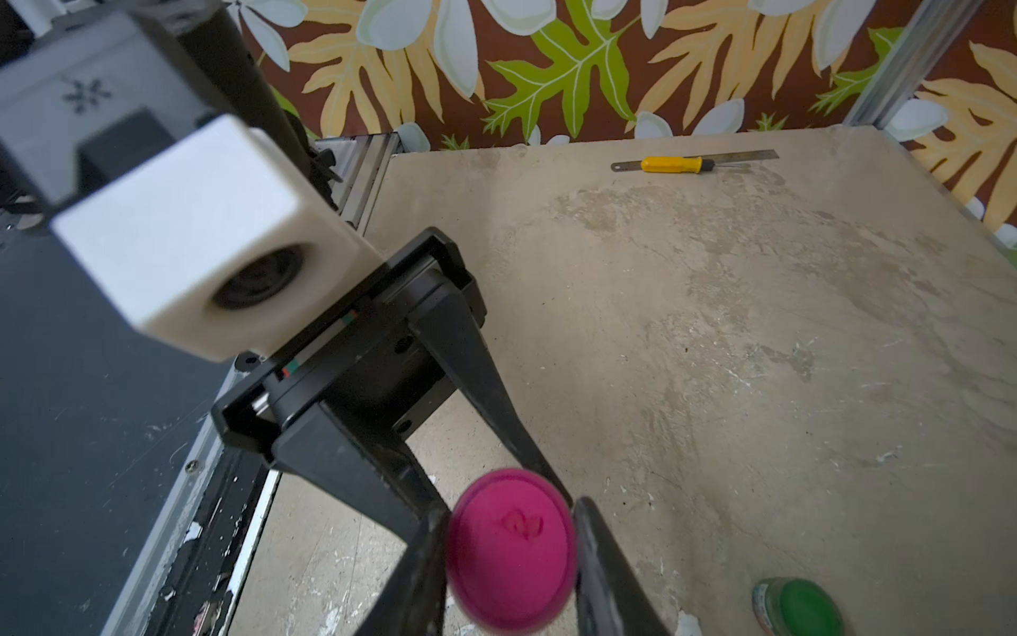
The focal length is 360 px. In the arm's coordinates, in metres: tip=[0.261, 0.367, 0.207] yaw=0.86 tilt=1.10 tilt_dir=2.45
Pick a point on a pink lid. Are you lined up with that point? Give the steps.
Pink lid: at (511, 551)
Where the gripper would land if it went straight down: (508, 521)
Gap right in the image: about 0.001 m
Gap up in the image: about -0.007 m
Image right, in the arm's axes = (cos(yaw), sin(yaw)) = (cos(0.86), sin(0.86)) = (0.652, 0.758)
Image up, in the arm's axes = (-sin(yaw), cos(yaw)) = (-0.758, 0.652)
Move = gap right * image right + gap up * image up = 0.001 * (0.652, 0.758) + (-0.007) * (-0.758, 0.652) = (0.006, -0.004) m
Target = tip + move = (0.261, 0.367) + (0.006, -0.004) = (0.267, 0.363) m
Distance to move = sqrt(0.006^2 + (-0.004)^2) = 0.007 m
Lined up (within 0.02 m)? 0.007 < 0.02, so yes
